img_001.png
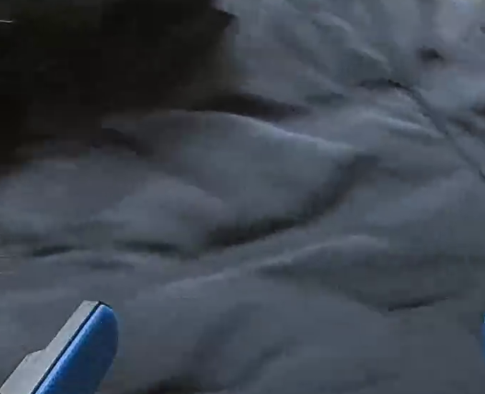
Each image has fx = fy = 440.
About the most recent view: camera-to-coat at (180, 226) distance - 21 cm.
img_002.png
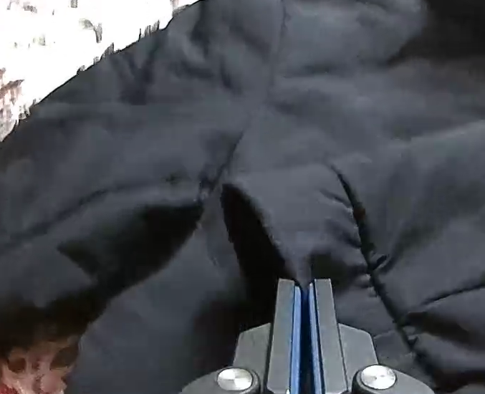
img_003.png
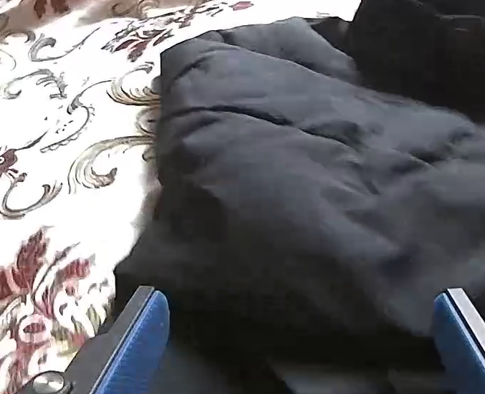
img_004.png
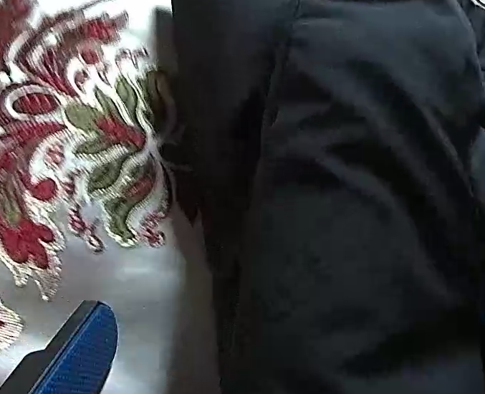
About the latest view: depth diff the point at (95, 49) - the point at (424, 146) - 5 cm.
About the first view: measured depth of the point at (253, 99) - 25 cm.
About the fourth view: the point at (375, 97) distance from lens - 11 cm.
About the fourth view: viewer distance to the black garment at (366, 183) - 10 cm.
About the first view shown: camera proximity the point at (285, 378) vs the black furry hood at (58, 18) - The point at (285, 378).
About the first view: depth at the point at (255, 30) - 26 cm.
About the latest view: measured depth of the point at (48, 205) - 12 cm.
